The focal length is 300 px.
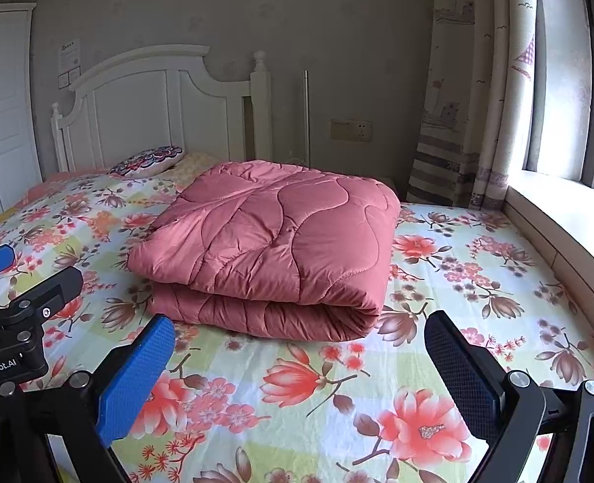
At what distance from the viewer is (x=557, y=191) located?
517mm

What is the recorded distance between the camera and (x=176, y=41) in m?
1.142

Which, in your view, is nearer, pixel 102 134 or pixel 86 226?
pixel 86 226

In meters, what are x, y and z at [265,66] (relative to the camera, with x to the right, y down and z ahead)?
(-0.140, -0.761, 1.147)

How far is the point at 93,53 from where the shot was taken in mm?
1217

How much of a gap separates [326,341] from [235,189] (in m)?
0.205

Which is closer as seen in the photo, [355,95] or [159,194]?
[159,194]

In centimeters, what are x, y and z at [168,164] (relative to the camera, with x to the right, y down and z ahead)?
(-54.0, -31.8, 115.4)

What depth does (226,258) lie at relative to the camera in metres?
0.268

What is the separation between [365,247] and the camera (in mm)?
266

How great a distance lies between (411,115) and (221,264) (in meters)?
1.170

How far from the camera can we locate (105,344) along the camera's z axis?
0.277 m

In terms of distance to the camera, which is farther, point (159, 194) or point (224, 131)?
point (224, 131)

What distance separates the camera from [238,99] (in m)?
1.210

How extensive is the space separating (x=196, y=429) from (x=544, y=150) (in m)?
1.009

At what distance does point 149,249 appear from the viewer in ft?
0.858

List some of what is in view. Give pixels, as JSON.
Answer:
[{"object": "window sill", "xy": [591, 227]}]

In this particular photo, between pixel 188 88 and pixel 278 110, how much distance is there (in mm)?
457
